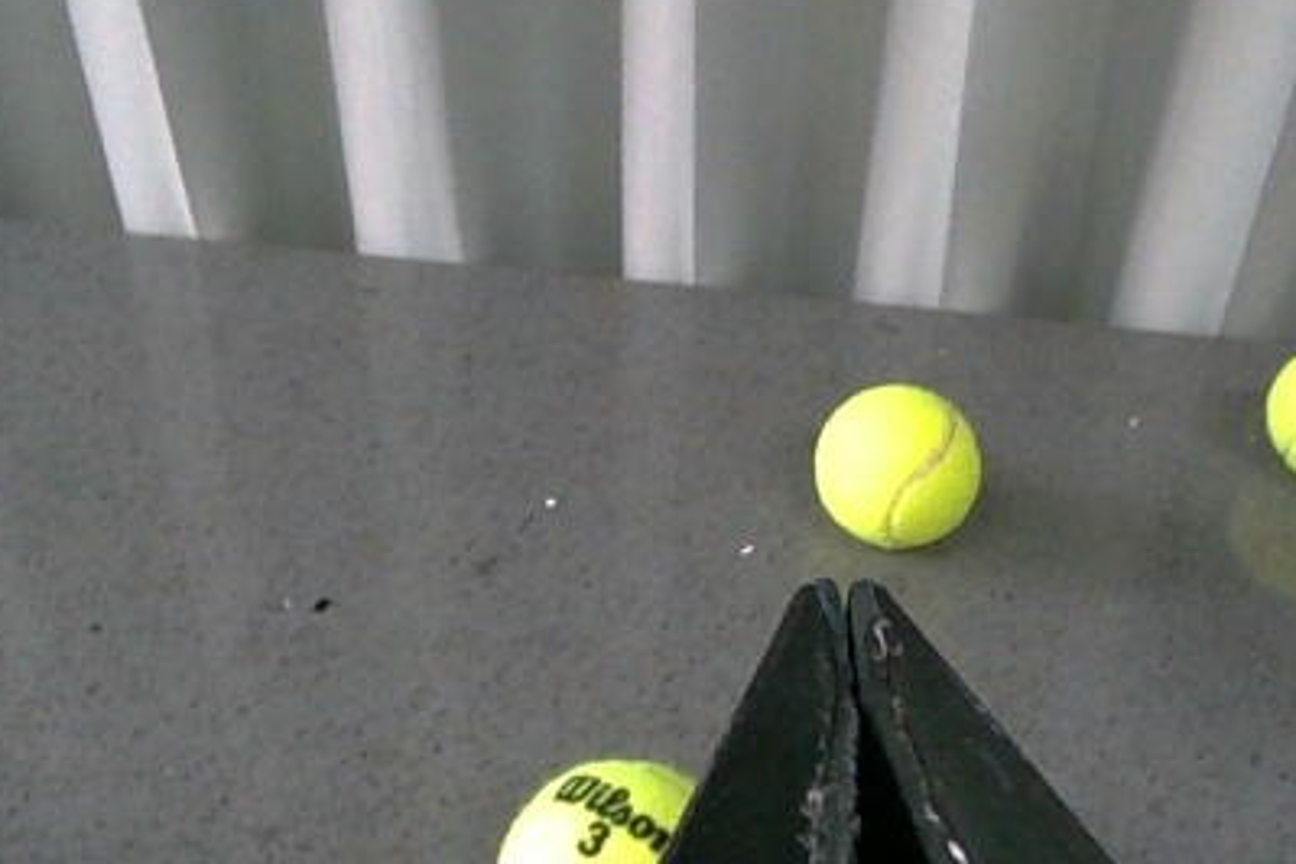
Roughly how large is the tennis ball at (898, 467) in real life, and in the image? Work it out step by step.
Real span ~ 6.5 cm
Endpoints: (898, 384), (898, 547)
Span in the image = 547 - 384 = 163 px
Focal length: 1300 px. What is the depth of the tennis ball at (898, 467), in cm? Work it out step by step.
Distance = focal length * real span / span in the image = 1300 * 6.5 / 163 = 51.8 cm
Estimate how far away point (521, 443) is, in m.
0.592
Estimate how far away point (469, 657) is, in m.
0.475
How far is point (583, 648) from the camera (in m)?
0.482
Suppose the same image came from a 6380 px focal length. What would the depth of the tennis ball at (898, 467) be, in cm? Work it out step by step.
Distance = focal length * real span / span in the image = 6380 * 6.5 / 163 = 254.4 cm
